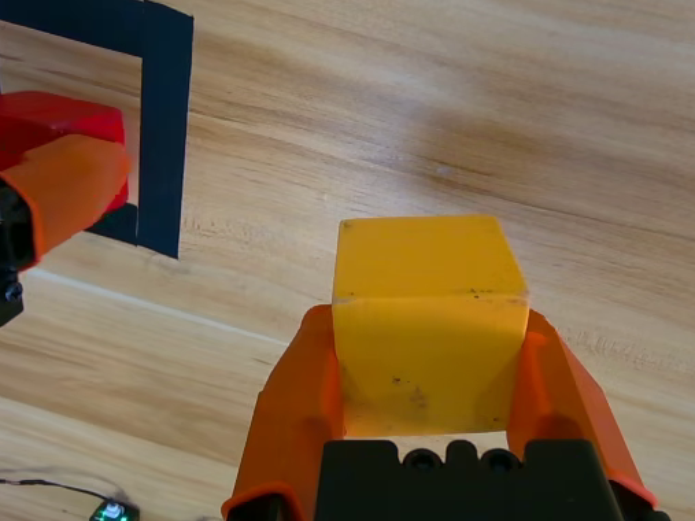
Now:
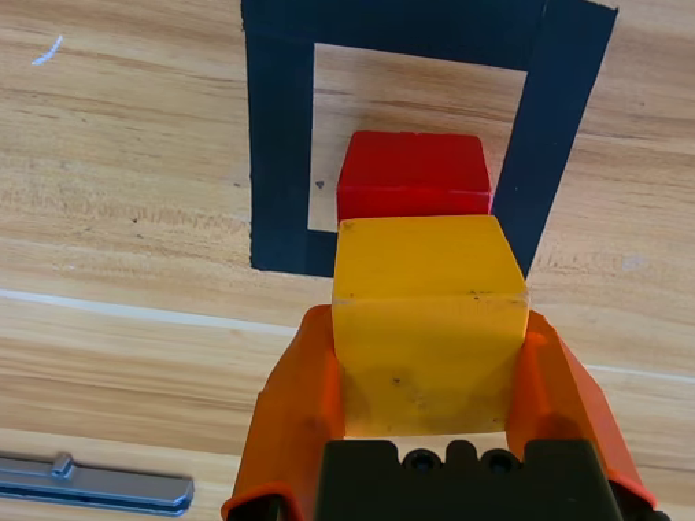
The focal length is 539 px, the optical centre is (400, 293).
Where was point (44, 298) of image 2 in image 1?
out of view
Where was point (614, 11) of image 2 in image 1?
[191, 18]
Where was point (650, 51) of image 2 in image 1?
[223, 51]
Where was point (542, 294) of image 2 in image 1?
[195, 253]
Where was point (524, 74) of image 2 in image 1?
[140, 60]
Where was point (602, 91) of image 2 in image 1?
[197, 78]
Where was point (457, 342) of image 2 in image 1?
moved
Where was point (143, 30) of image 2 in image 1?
out of view
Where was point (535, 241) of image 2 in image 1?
[178, 203]
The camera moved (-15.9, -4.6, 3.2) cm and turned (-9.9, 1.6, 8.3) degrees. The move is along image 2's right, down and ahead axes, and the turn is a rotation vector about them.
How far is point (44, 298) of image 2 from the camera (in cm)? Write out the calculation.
In image 1: out of view, so can't triangulate
Depth ~ 21.5 cm
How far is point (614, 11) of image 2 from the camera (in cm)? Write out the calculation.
In image 1: (191, 18)
Lens distortion: small
Without the rotation = (191, 18) rotated by (9.9, -1.6, -8.3) degrees = (100, -76)
Parallax in x = 100 - 614 = -514 px
Pixels from centre = 100 - 400 = -300 px
Depth = (focal length * move right - pixels from centre * move ahead) / parallax = (539 * (-15.9) - (-300) * 3.2) / (-514) = (-8570.1 - (-960)) / (-514) = -7610.1 / (-514) = 14.8 cm
